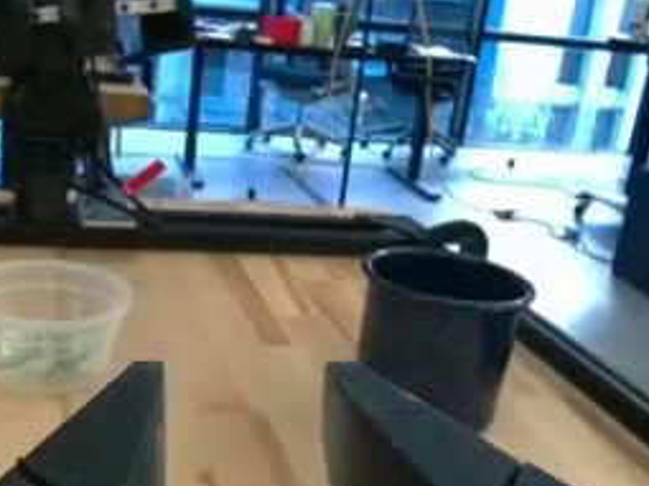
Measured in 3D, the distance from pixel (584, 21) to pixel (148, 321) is 4.69 m.
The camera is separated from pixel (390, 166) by 4.65 m.
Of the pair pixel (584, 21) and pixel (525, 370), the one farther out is pixel (584, 21).
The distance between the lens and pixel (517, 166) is 4.89 m.
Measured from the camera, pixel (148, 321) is 0.60 m away.
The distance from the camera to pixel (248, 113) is 4.32 m.
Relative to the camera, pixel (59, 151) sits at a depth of 0.71 m.
